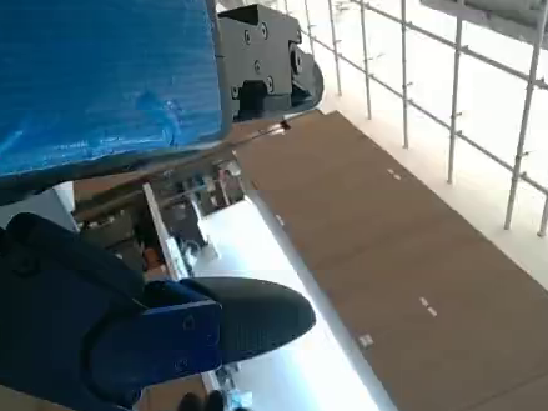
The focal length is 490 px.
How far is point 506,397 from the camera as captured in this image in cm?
192.2

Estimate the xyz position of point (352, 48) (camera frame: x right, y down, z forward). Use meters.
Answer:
(0.694, -1.404, 4.537)

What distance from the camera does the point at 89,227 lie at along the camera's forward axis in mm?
3307

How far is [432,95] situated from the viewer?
380.1cm

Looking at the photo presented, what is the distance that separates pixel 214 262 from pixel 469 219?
67.72 inches

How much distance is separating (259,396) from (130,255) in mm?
1269

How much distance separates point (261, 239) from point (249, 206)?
1.430ft

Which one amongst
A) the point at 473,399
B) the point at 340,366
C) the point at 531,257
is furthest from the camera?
the point at 531,257

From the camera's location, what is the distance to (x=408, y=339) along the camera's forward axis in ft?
7.33

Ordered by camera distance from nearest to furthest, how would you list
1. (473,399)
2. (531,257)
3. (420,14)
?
(473,399) → (531,257) → (420,14)

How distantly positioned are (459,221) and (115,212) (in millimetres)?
2235

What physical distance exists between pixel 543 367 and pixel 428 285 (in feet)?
2.00

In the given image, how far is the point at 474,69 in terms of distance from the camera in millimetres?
3376

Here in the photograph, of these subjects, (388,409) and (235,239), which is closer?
(388,409)

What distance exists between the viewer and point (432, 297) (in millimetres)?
2380

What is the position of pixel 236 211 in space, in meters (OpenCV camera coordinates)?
(-0.291, 0.050, 3.754)

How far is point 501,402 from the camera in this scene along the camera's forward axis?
191.4cm

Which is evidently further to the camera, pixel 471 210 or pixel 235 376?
pixel 471 210

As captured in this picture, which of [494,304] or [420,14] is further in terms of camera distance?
[420,14]

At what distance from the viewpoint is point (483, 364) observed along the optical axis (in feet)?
6.74

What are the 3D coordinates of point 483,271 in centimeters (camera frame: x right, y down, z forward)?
(101.0, 32.3, 244.1)

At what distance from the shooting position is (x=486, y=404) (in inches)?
75.62

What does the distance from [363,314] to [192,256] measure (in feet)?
4.67
